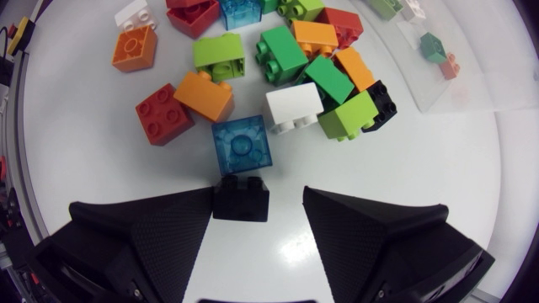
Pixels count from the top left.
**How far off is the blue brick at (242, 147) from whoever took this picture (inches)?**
4.5 in.

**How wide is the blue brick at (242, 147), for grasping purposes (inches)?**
1.2 in.

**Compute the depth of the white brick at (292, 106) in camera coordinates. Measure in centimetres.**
10.9 cm.

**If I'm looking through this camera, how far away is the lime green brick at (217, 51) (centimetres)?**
10.7 cm.

